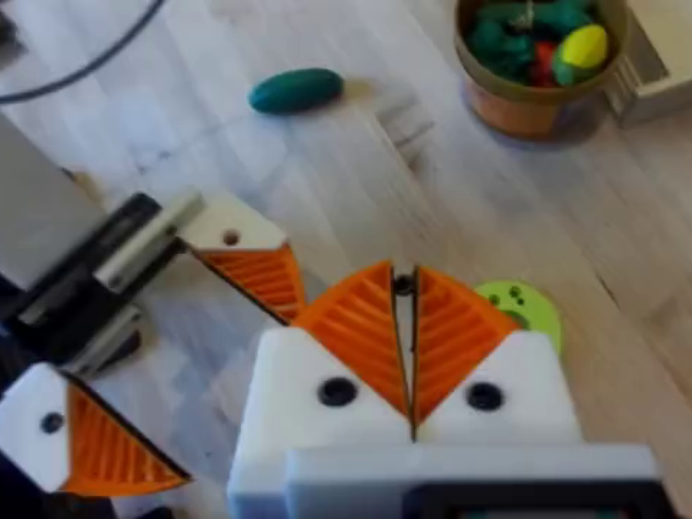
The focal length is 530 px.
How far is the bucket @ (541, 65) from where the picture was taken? 0.446 m.
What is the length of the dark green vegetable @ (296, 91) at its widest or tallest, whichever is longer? Around 0.094 m long.
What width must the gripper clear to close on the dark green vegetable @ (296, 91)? It measures about 0.041 m.
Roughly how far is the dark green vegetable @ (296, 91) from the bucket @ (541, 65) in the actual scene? About 0.224 m, straight-line.
